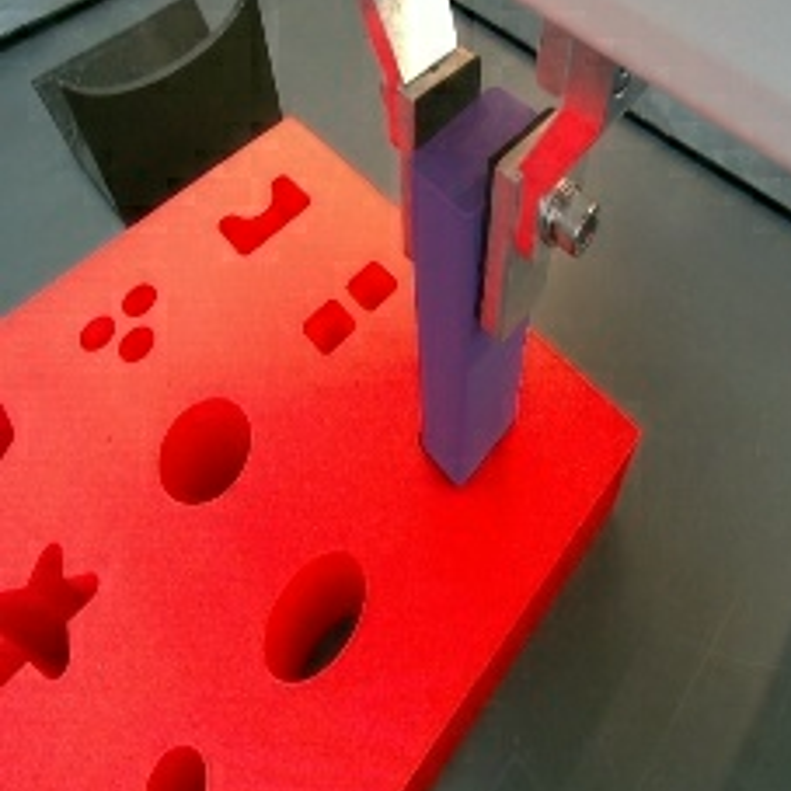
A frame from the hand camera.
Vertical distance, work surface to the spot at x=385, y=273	4.8 centimeters
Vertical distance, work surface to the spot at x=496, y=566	4.9 centimeters
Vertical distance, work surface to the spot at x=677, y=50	18.9 centimeters
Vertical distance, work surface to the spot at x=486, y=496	4.9 centimeters
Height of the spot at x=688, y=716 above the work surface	0.0 centimeters
